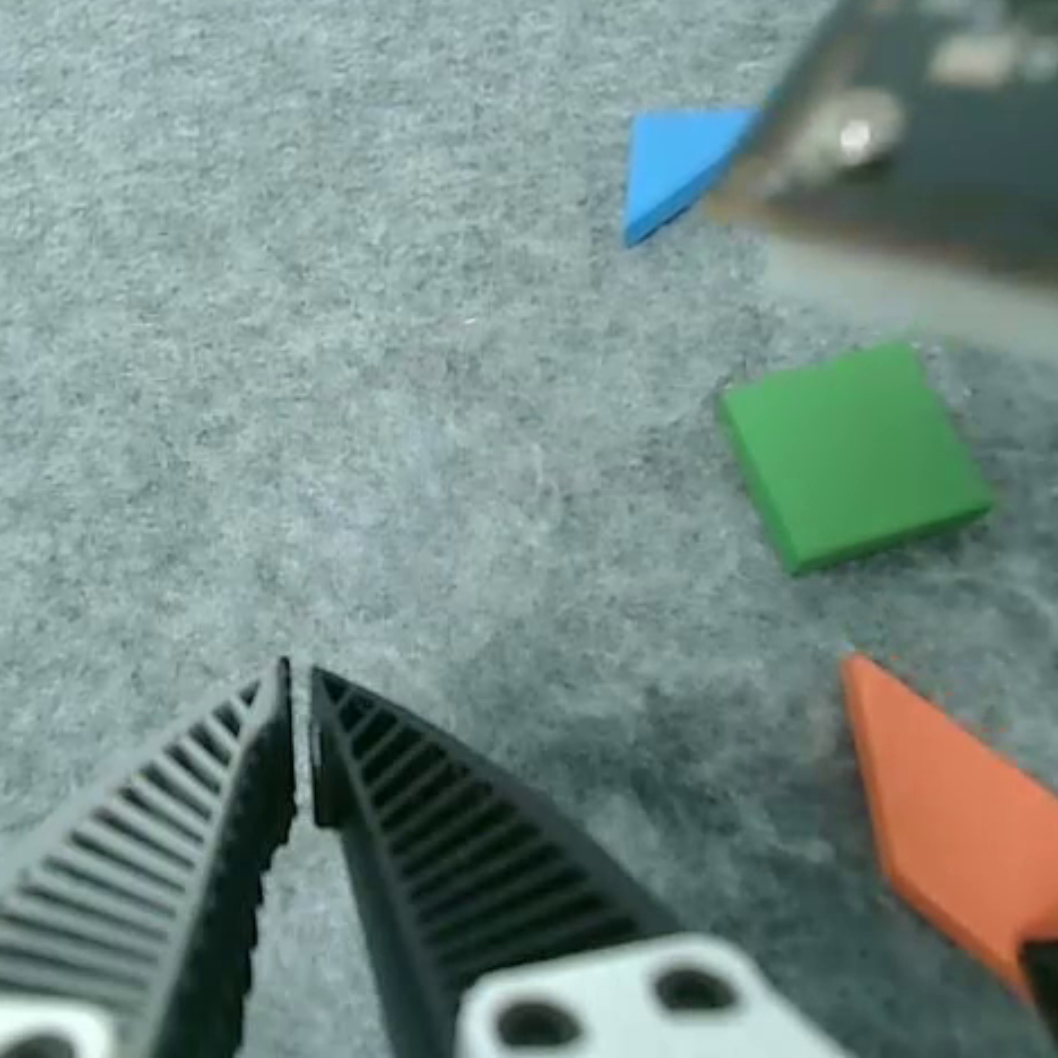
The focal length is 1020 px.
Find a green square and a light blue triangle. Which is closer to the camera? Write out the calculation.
Green square: at (851, 453), depth ~ 18.3 cm
Light blue triangle: at (681, 152), depth ~ 22.8 cm
Compare the depths: 18.3 < 22.8
Closer to the camera: green square
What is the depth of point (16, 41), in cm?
31.3
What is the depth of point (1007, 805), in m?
0.151
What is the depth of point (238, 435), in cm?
22.3
